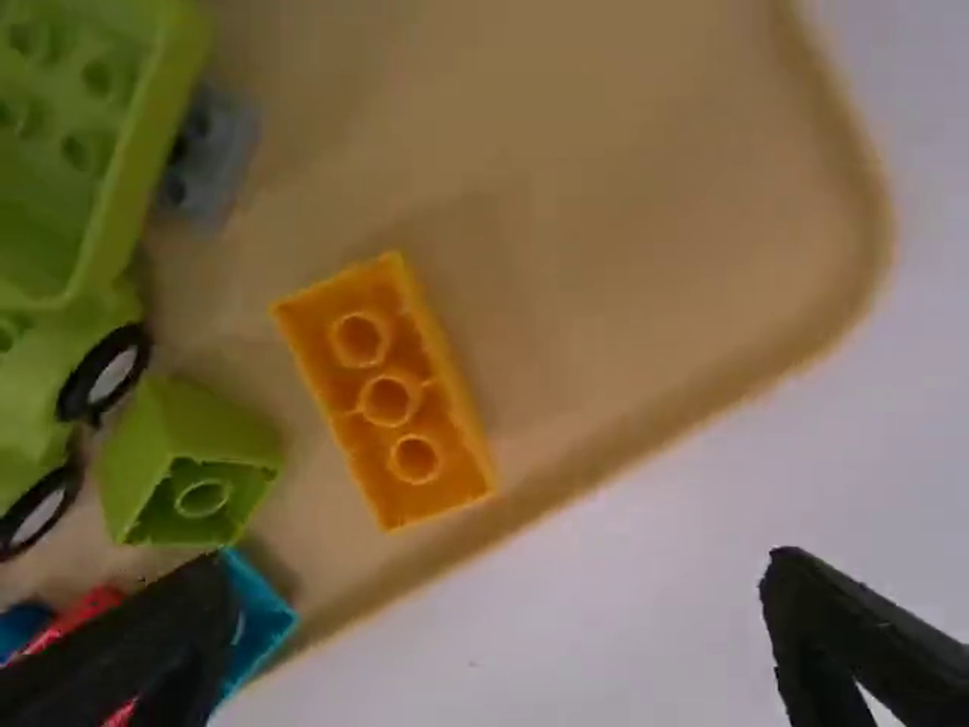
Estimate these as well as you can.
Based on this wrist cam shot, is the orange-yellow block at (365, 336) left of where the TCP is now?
Yes.
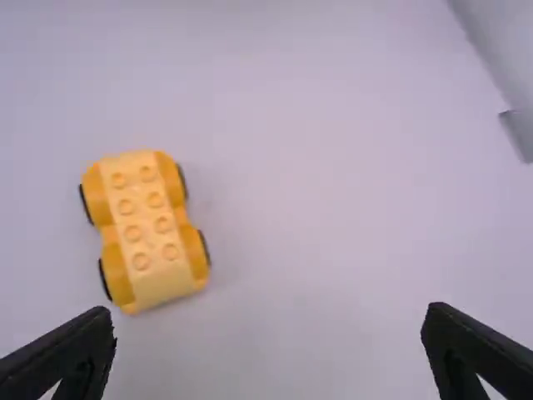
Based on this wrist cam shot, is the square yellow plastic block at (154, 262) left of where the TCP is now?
Yes.
